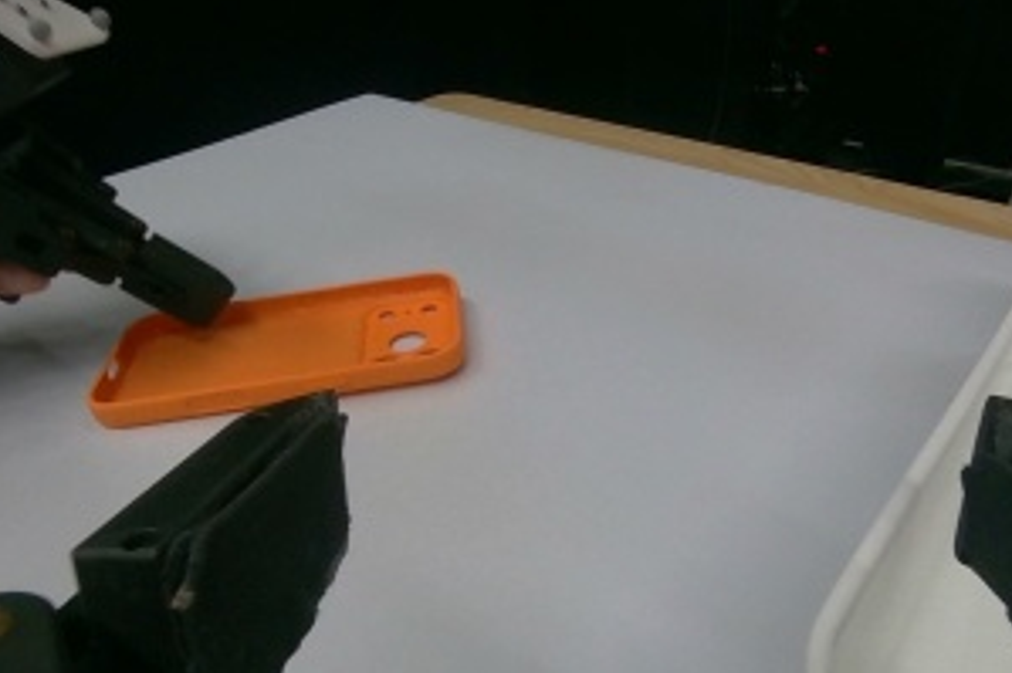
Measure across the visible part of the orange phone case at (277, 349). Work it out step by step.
Physical size ≈ 15.5 cm
Endpoints: (99, 377), (460, 321)
Size in the image = √((460 − 99)² + (377 − 321)²) = 365 px
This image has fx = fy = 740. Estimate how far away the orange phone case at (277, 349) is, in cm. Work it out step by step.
Distance = focal length × physical size ÷ size in the image = 740 × 15.5 ÷ 365 = 31.4 cm
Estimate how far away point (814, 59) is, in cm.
187.9
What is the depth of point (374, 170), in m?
0.504
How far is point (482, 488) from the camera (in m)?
0.260
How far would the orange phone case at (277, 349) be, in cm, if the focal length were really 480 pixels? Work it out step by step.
Distance = focal length × physical size ÷ size in the image = 480 × 15.5 ÷ 365 = 20.4 cm
